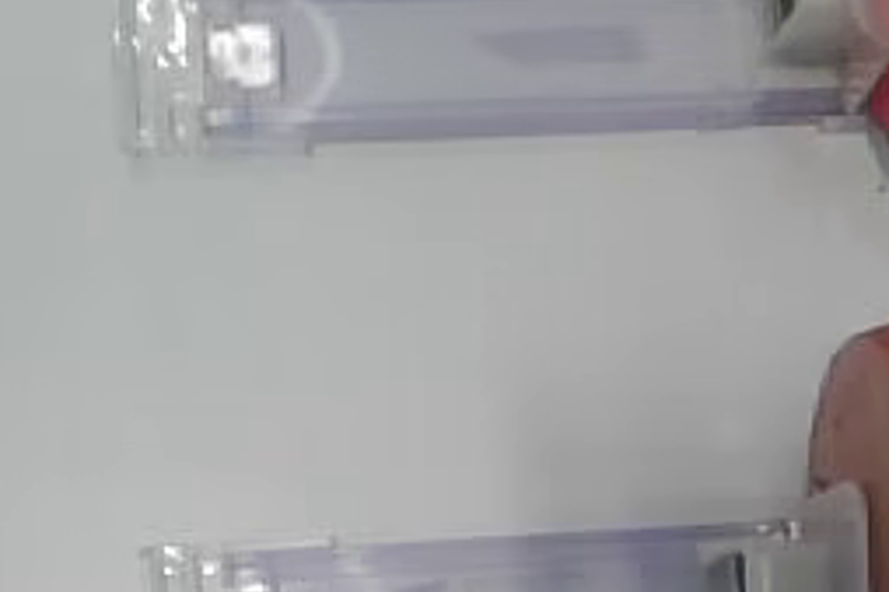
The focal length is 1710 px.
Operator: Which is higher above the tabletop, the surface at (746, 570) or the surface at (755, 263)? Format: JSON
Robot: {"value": "surface at (746, 570)"}
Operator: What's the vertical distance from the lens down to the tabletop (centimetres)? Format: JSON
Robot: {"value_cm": 34.0}
